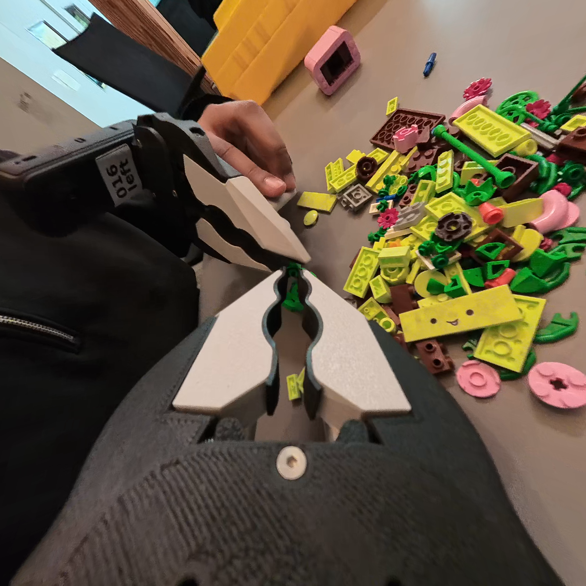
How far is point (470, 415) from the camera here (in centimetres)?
11.0

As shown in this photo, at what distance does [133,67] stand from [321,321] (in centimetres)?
149.8

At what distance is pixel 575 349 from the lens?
9.7cm

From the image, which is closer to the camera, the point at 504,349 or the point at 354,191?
the point at 504,349

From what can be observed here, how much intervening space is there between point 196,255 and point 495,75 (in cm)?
44.0

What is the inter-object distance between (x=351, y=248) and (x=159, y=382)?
156mm

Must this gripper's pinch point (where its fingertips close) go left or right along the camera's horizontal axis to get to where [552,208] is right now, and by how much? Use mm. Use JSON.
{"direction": "right", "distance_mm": 115}

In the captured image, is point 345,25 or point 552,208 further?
point 345,25

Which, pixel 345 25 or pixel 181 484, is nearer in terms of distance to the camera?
pixel 181 484

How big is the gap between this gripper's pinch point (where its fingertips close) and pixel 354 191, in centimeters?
9.4

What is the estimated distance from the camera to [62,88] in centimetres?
299.3

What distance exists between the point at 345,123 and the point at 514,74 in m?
0.136

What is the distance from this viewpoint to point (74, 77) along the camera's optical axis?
125.80 inches

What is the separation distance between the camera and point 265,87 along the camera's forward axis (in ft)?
1.316

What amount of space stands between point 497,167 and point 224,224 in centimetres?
16.7

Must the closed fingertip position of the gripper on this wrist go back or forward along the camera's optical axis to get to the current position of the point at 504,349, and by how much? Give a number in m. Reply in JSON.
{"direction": "back", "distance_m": 0.047}

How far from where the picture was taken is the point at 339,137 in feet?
0.820

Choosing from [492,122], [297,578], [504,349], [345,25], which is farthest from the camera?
[345,25]

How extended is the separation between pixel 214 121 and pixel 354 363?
0.198 meters

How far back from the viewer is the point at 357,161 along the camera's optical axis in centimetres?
20.8

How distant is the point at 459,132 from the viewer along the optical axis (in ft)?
0.503

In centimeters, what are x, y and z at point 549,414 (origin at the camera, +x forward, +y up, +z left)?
(9.5, -4.7, -10.0)

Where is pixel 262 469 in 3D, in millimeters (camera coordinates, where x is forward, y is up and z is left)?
(49, -35, 6)

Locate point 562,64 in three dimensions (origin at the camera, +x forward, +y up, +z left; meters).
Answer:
(0.138, 0.128, -0.151)

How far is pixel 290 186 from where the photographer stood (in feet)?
0.615

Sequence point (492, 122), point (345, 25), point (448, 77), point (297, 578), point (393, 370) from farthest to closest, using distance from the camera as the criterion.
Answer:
point (345, 25), point (448, 77), point (492, 122), point (393, 370), point (297, 578)

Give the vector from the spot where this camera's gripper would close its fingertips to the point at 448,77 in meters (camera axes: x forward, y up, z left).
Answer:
(0.035, 0.150, -0.119)
